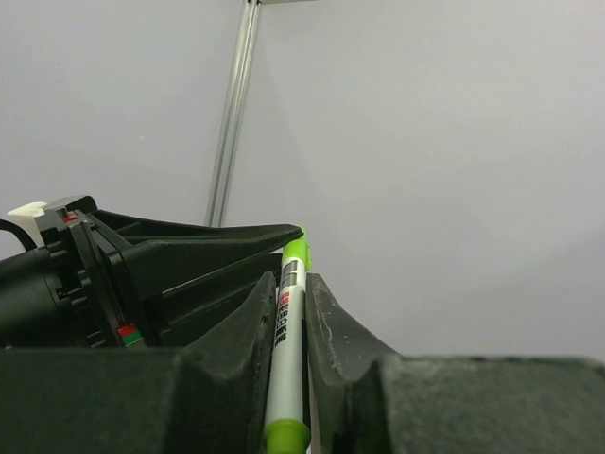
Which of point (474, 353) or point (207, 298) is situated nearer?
point (207, 298)

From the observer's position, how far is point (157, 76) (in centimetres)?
71.9

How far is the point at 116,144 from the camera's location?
663 millimetres

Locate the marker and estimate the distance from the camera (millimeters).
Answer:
(290, 340), 110 millimeters

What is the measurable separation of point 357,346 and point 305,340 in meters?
0.038

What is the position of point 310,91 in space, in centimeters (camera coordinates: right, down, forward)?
(1.5, -27.0, 81.8)

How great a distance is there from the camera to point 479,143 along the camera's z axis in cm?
67.6

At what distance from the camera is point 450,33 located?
707mm

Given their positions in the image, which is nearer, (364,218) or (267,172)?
(364,218)

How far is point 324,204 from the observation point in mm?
789

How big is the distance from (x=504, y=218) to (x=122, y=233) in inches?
24.06

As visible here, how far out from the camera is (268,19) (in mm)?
871

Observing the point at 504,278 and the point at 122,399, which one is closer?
the point at 122,399

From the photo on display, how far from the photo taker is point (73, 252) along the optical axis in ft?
0.478

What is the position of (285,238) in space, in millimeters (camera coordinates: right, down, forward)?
(-8, 6, 191)

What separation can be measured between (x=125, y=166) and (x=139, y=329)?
1.955 ft

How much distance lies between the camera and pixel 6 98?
516 mm

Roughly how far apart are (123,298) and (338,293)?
63.9 cm
